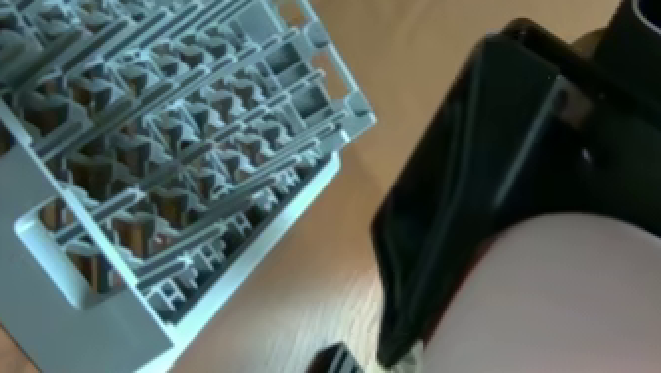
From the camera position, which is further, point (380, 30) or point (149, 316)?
point (380, 30)

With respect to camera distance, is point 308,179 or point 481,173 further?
point 308,179

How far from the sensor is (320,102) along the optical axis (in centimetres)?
82.3

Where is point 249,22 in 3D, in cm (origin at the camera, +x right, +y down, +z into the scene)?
(-9.3, -19.2, 79.7)

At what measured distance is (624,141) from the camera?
0.488 ft

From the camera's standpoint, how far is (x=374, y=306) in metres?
0.831

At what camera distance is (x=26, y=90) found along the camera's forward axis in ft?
1.634

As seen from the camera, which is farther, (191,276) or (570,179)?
(191,276)

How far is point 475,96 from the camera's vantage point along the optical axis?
0.137 m

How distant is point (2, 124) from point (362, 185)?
0.630 metres

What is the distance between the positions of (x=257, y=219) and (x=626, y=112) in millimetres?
547

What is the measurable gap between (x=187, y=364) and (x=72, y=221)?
18.1 cm

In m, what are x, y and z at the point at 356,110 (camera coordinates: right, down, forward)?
(0.035, -0.095, 0.831)

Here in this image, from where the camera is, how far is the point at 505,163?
0.130 meters

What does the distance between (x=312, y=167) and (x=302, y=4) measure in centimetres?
19.3

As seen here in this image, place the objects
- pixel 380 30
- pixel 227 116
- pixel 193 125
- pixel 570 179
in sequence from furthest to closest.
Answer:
pixel 380 30, pixel 227 116, pixel 193 125, pixel 570 179

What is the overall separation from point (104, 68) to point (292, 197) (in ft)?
0.775

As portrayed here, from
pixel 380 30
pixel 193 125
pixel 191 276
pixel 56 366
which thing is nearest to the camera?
pixel 56 366

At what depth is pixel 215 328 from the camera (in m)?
0.569

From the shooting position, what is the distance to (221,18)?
768mm

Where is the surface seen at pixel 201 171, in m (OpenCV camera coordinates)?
(-0.119, -0.013, 0.623)

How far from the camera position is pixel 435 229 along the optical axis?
0.396ft

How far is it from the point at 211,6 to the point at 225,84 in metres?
0.088
